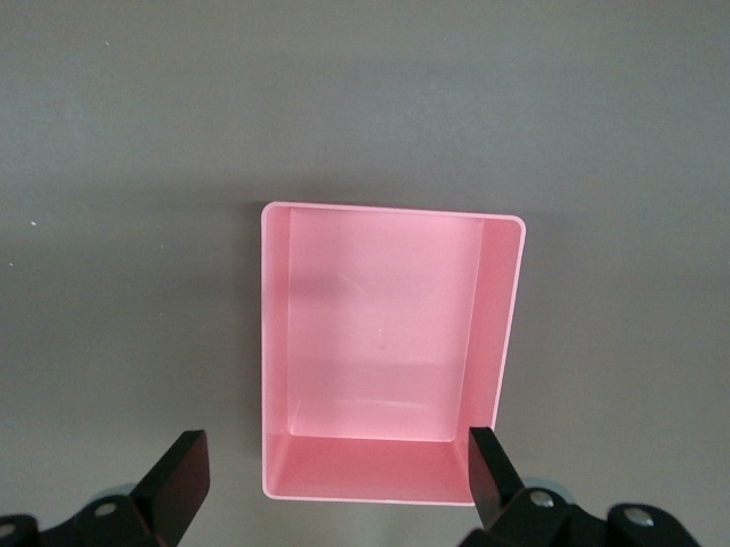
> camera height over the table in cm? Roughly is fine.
50
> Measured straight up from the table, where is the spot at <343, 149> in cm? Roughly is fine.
0
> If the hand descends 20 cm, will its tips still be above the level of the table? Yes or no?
yes
